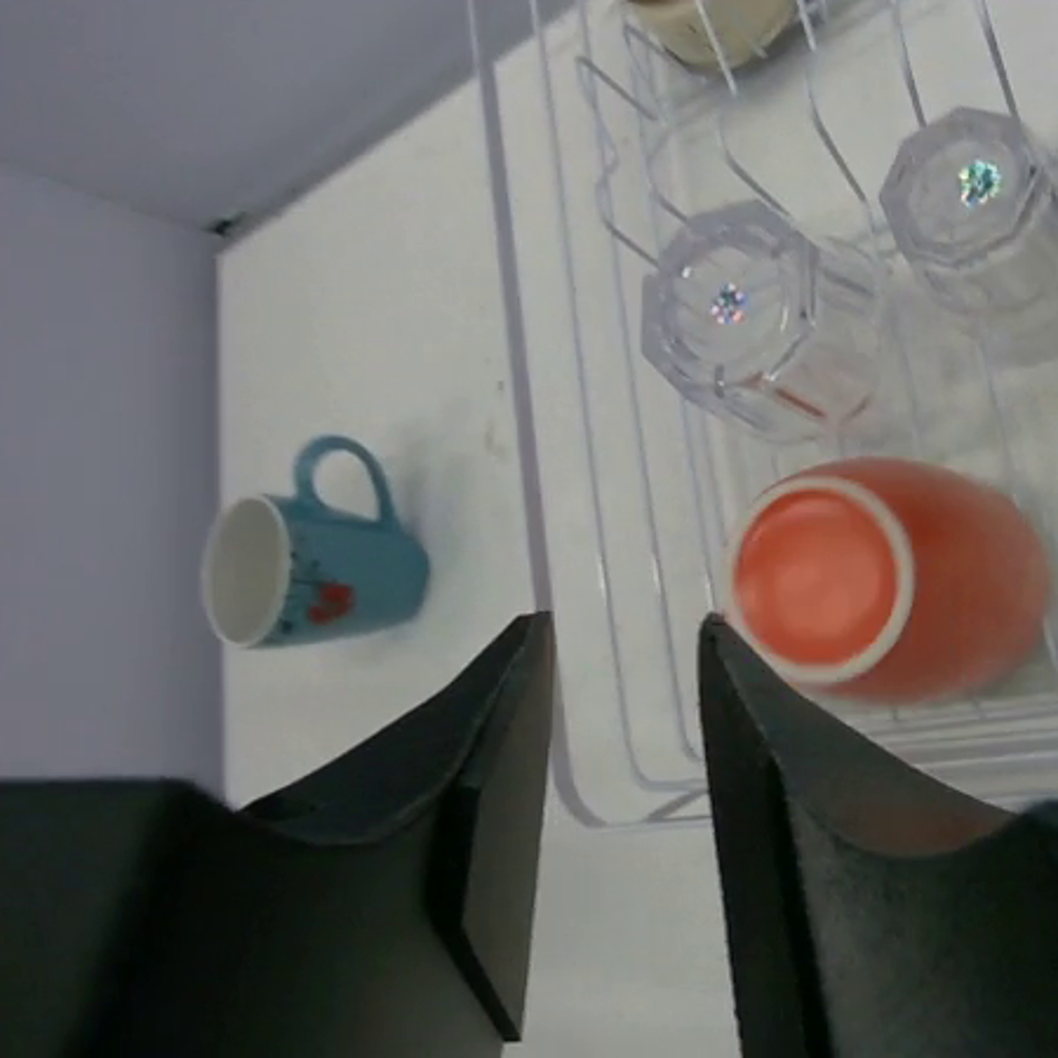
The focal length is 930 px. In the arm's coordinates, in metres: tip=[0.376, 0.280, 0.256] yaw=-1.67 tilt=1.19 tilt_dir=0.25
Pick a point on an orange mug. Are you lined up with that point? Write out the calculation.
Orange mug: at (885, 577)
Where the gripper would land, going straight down: (981, 646)
Error right in the image ≈ -0.006 m
Error up in the image ≈ 0.017 m
Image right, in the arm's axes = (cos(yaw), sin(yaw)) = (cos(-1.67), sin(-1.67)) = (-0.099, -0.995)
Image up, in the arm's axes = (-sin(yaw), cos(yaw)) = (0.995, -0.099)
Move = error right · image right + error up · image up = -0.006 · (-0.099, -0.995) + 0.017 · (0.995, -0.099) = (0.018, 0.004) m
Goal = tip + move = (0.376, 0.280) + (0.018, 0.004) = (0.394, 0.284) m
Distance to move = √(0.018² + 0.004²) = 0.018 m
Lined up (within 0.02 m)? 0.018 < 0.02, so yes
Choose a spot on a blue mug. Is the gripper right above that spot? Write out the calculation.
Blue mug: at (299, 570)
Where the gripper would land, going straight down: (981, 646)
Error right in the image ≈ -0.327 m
Error up in the image ≈ 0.044 m
Image right, in the arm's axes = (cos(yaw), sin(yaw)) = (cos(-1.67), sin(-1.67)) = (-0.099, -0.995)
Image up, in the arm's axes = (-sin(yaw), cos(yaw)) = (0.995, -0.099)
Move = error right · image right + error up · image up = -0.327 · (-0.099, -0.995) + 0.044 · (0.995, -0.099) = (0.076, 0.321) m
Goal = tip + move = (0.376, 0.280) + (0.076, 0.321) = (0.452, 0.601) m
Distance to move = √(0.076² + 0.321²) = 0.330 m
Lined up (within 0.02 m)? 0.330 ≥ 0.02, so no
